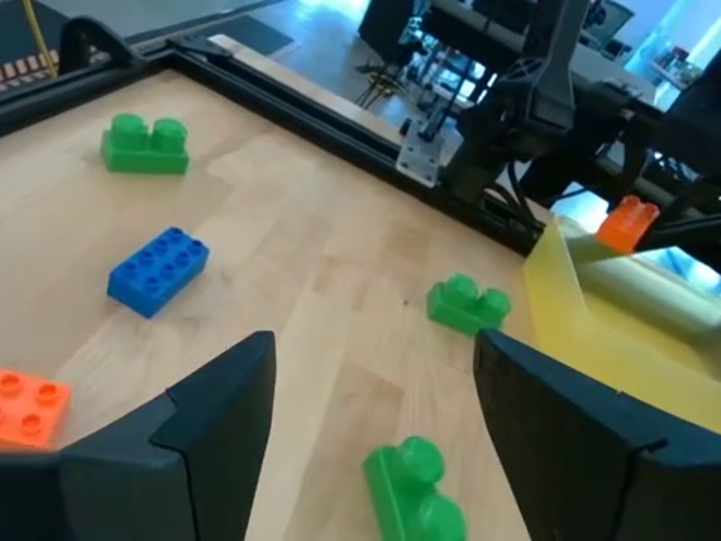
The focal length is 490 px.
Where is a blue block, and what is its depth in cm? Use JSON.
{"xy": [158, 271], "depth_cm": 30.2}
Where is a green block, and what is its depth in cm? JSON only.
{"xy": [140, 151], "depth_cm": 38.4}
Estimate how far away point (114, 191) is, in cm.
36.5
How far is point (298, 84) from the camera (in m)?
0.627
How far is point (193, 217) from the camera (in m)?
0.381
